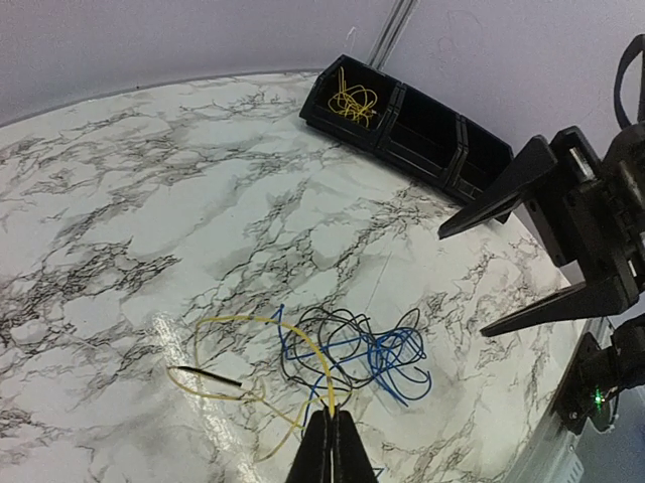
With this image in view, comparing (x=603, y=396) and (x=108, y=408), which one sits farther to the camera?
(x=603, y=396)

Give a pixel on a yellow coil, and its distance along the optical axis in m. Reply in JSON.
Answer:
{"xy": [353, 101], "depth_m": 0.543}

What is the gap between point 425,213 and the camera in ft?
1.559

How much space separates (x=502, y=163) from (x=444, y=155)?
120 mm

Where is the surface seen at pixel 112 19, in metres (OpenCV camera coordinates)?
(-0.304, -0.322, 0.336)

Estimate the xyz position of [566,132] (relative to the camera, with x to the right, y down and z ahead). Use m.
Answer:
(0.135, -0.066, 0.154)

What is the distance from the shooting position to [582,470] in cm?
30.7

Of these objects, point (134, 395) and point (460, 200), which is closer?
point (134, 395)

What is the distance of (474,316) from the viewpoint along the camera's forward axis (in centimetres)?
39.5

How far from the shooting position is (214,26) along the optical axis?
17.86 inches

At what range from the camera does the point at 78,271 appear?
26.1 centimetres

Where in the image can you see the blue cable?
(401, 353)

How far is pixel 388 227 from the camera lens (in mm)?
432

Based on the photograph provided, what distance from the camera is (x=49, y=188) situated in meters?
0.293

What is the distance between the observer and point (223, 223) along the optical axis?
35.0cm

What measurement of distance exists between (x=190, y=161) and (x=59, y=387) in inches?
11.47

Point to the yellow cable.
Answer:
(247, 318)

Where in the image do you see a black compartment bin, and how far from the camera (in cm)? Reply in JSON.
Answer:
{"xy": [388, 150], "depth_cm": 48.0}

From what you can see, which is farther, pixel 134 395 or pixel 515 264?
pixel 515 264

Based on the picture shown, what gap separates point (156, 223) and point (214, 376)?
16.8 cm

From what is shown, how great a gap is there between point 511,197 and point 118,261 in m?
0.326
